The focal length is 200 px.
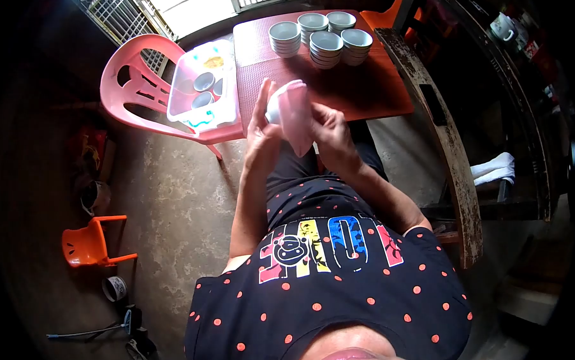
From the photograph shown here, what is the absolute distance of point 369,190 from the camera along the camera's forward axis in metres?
0.301

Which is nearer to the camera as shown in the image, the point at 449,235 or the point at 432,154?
the point at 449,235

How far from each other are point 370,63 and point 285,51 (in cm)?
29.9

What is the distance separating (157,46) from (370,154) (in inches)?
35.37

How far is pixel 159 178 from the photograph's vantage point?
1192 mm

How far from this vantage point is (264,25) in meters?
0.641

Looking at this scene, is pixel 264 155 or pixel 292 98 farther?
pixel 264 155

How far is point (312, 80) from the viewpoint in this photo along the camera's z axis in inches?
22.81

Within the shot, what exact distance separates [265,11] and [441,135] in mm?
1594

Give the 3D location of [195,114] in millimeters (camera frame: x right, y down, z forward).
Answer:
(-318, -228, 601)

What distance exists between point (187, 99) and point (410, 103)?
886 millimetres

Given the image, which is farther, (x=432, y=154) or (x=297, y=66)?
(x=432, y=154)

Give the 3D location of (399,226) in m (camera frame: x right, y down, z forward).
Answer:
(0.208, 0.087, 0.315)

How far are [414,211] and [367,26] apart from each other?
0.807m

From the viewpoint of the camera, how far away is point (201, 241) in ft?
3.575

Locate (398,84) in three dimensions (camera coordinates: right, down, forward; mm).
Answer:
(391, -332, 550)

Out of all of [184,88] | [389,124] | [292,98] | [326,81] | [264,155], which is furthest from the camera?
[389,124]

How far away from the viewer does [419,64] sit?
0.590 metres

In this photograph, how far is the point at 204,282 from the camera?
0.286m

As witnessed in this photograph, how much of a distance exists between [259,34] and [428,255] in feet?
2.865

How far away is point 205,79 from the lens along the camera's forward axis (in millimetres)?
720

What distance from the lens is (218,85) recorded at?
70.1 cm

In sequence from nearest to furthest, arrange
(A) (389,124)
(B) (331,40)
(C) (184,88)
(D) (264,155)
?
(D) (264,155) → (B) (331,40) → (C) (184,88) → (A) (389,124)
